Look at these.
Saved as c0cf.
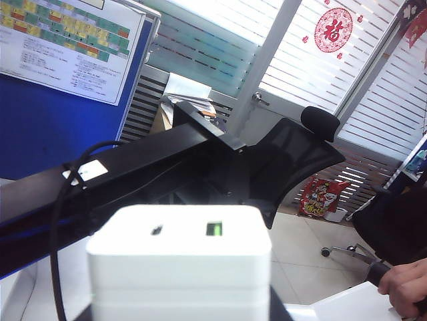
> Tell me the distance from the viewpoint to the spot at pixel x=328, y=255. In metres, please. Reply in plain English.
The depth of the spot at pixel x=328, y=255 is 2.33 meters.
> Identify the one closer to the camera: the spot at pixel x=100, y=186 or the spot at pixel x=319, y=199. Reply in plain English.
From the camera's viewpoint, the closer of the spot at pixel x=100, y=186 and the spot at pixel x=319, y=199 is the spot at pixel x=100, y=186.
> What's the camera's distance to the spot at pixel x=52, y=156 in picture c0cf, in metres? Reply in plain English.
In camera coordinates, the spot at pixel x=52, y=156 in picture c0cf has a depth of 0.69 meters.
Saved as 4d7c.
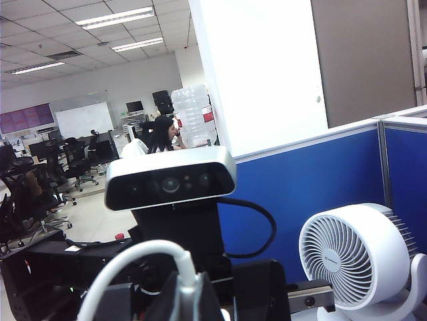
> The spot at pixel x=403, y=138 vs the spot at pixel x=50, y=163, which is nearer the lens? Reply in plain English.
Of the spot at pixel x=50, y=163 and the spot at pixel x=403, y=138, the one nearer the lens is the spot at pixel x=403, y=138.
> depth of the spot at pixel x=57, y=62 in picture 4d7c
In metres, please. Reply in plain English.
In camera coordinates, the spot at pixel x=57, y=62 in picture 4d7c has a depth of 4.72 meters.
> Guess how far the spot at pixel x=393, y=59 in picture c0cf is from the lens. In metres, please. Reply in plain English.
From where the picture was taken, the spot at pixel x=393, y=59 in picture c0cf is about 2.17 meters away.
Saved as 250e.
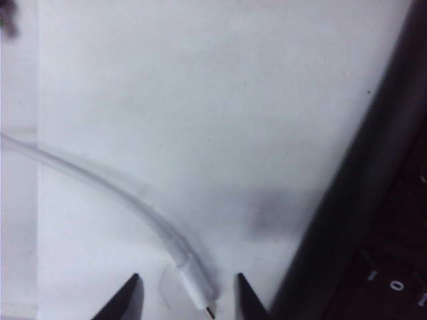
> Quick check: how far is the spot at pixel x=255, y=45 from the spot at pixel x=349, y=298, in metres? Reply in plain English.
The spot at pixel x=349, y=298 lies at a distance from the spot at pixel x=255, y=45 of about 0.09 meters.
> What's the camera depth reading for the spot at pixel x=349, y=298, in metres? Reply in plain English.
By my estimate, the spot at pixel x=349, y=298 is 0.10 meters from the camera.
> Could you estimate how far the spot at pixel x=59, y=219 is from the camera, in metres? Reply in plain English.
The spot at pixel x=59, y=219 has a depth from the camera of 0.11 meters.
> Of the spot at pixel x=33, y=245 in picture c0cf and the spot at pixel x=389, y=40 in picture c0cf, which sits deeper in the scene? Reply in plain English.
Out of the spot at pixel x=33, y=245 in picture c0cf and the spot at pixel x=389, y=40 in picture c0cf, the one further from the camera is the spot at pixel x=389, y=40 in picture c0cf.
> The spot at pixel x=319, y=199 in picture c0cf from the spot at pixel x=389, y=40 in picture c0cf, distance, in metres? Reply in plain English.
The distance of the spot at pixel x=319, y=199 in picture c0cf from the spot at pixel x=389, y=40 in picture c0cf is about 1.37 meters.
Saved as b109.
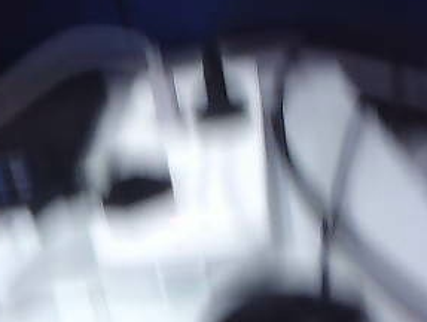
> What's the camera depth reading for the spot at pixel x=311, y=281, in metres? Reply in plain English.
From where the picture was taken, the spot at pixel x=311, y=281 is about 0.33 meters away.
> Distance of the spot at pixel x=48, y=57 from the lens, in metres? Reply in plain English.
The spot at pixel x=48, y=57 appears at a camera distance of 0.59 meters.
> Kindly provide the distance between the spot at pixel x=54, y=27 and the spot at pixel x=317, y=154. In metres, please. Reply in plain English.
From the spot at pixel x=54, y=27 to the spot at pixel x=317, y=154 it is 0.27 meters.
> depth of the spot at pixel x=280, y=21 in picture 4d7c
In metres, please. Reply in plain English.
The spot at pixel x=280, y=21 in picture 4d7c has a depth from the camera of 1.64 meters.
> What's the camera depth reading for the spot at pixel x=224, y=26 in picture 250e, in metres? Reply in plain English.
The depth of the spot at pixel x=224, y=26 in picture 250e is 0.11 meters.
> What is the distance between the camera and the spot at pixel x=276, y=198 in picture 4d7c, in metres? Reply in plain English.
The spot at pixel x=276, y=198 in picture 4d7c has a depth from the camera of 0.74 meters.
